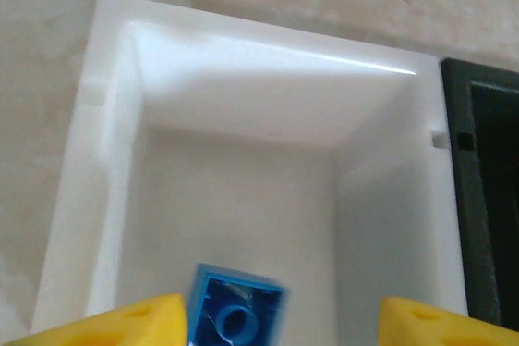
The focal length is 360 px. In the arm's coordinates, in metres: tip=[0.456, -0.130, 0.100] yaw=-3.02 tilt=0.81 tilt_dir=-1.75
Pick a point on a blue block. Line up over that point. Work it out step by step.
Blue block: at (235, 307)
Where the gripper would land: (252, 310)
Offset right in the image: about -0.006 m
Offset up in the image: about 0.001 m
Image right, in the arm's axes = (cos(yaw), sin(yaw)) = (cos(-3.02), sin(-3.02)) = (-0.993, -0.121)
Image up, in the arm's axes = (-sin(yaw), cos(yaw)) = (0.121, -0.993)
Move = offset right * image right + offset up * image up = -0.006 * (-0.993, -0.121) + 0.001 * (0.121, -0.993) = (0.006, 0.000) m
Goal = tip + move = (0.456, -0.130) + (0.006, 0.000) = (0.462, -0.130) m
Distance to move = sqrt(0.006^2 + 0.000^2) = 0.006 m
Lined up already (within 0.02 m)? 0.006 < 0.02, so yes
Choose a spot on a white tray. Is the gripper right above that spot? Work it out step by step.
White tray: at (250, 146)
Where the gripper would land: (252, 310)
Offset right in the image: about 0.007 m
Offset up in the image: about 0.079 m
Image right, in the arm's axes = (cos(yaw), sin(yaw)) = (cos(-3.02), sin(-3.02)) = (-0.993, -0.121)
Image up, in the arm's axes = (-sin(yaw), cos(yaw)) = (0.121, -0.993)
Move = offset right * image right + offset up * image up = 0.007 * (-0.993, -0.121) + 0.079 * (0.121, -0.993) = (0.003, -0.079) m
Goal = tip + move = (0.456, -0.130) + (0.003, -0.079) = (0.459, -0.209) m
Distance to move = sqrt(0.003^2 + (-0.079)^2) = 0.079 m
Lined up (within 0.02 m)? 0.079 >= 0.02, so no
